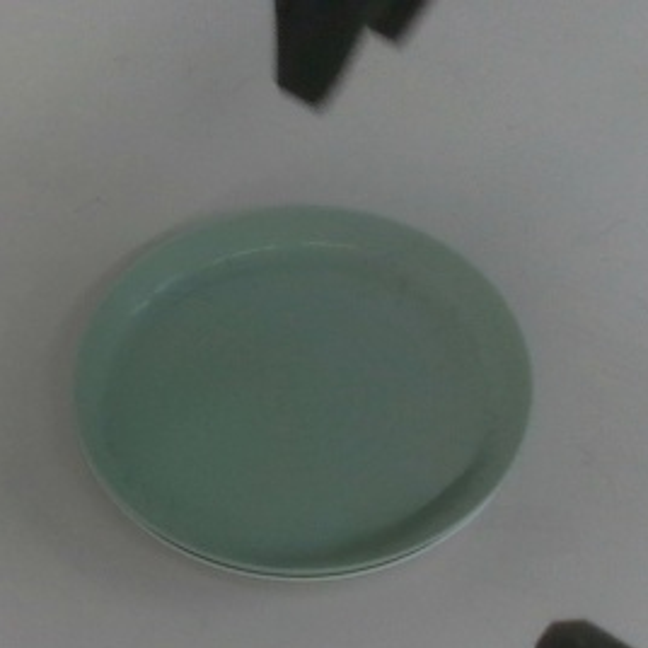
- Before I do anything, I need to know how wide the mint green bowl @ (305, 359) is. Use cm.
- 18.9 cm.
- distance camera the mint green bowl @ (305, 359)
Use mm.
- 476 mm.
